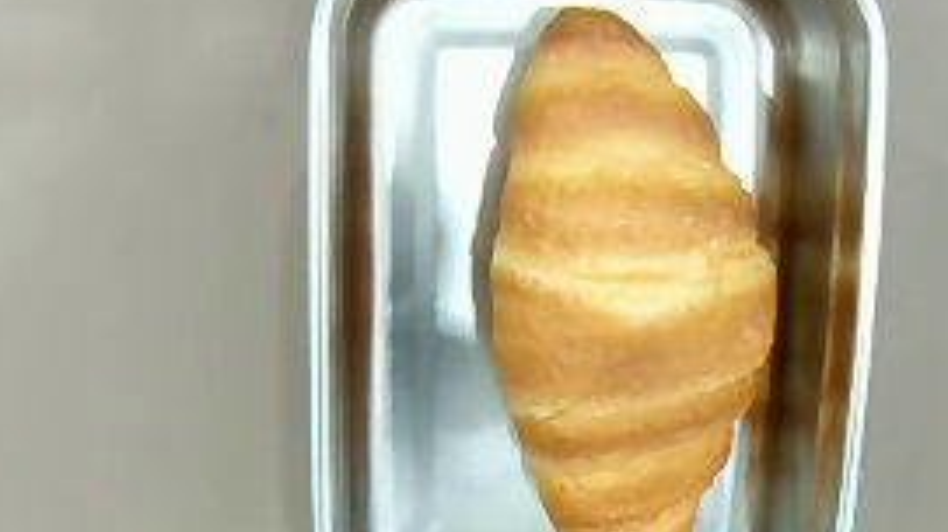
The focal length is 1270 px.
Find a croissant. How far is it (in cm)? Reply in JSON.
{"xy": [627, 257], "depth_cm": 28.0}
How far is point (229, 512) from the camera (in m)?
0.345
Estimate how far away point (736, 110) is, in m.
0.309
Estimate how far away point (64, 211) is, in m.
0.323
